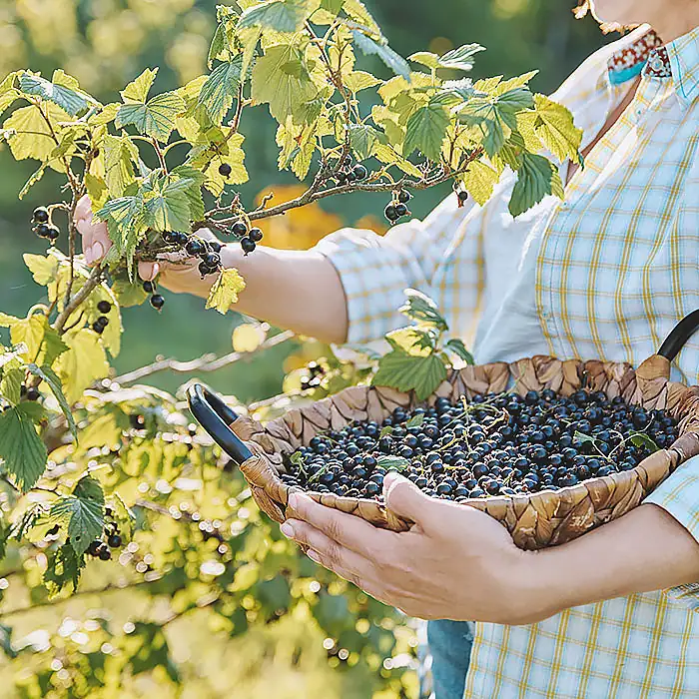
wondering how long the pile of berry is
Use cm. roughly 28.0 centimeters
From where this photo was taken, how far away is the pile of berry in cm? roughly 102.8 centimeters
